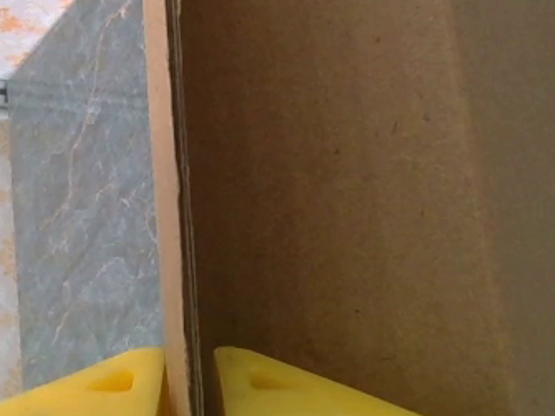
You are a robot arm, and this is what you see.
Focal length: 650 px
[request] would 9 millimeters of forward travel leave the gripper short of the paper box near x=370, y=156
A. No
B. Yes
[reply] B
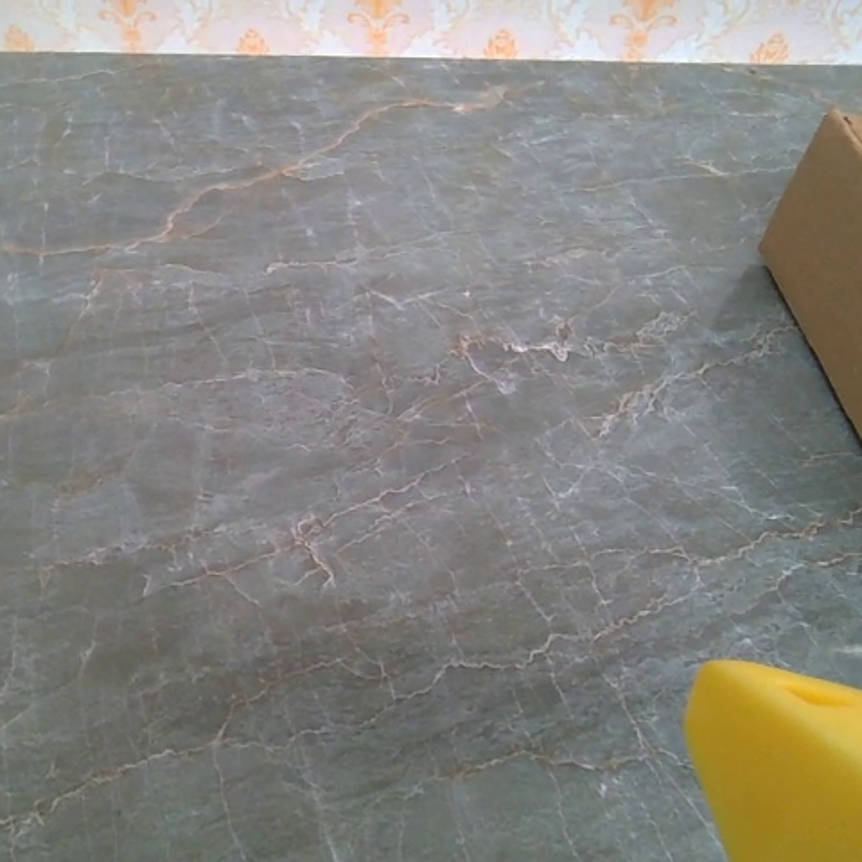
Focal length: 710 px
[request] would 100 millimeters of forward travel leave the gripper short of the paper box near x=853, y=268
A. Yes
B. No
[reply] A
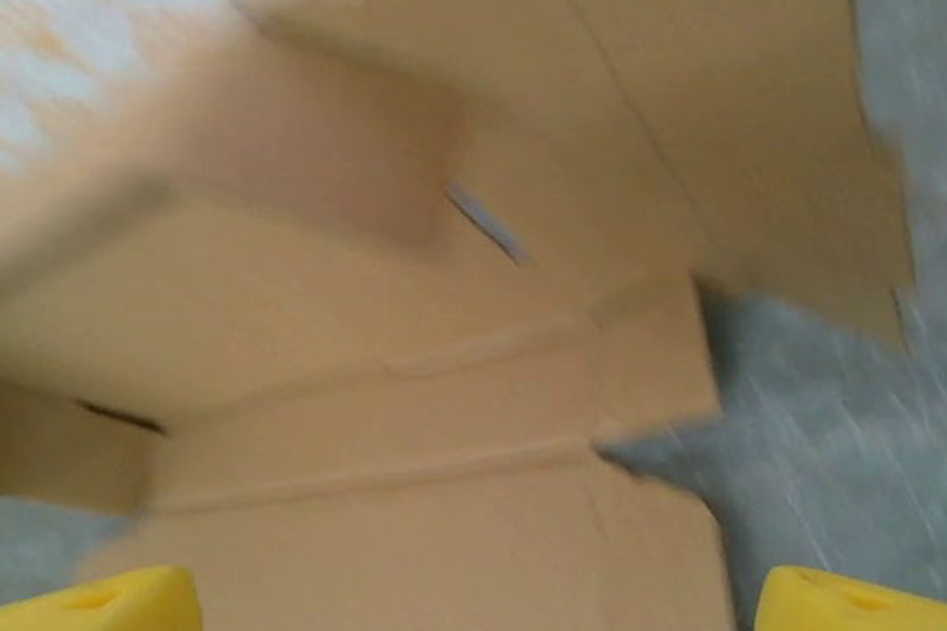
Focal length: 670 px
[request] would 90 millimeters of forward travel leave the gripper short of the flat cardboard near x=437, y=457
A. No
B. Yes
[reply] B
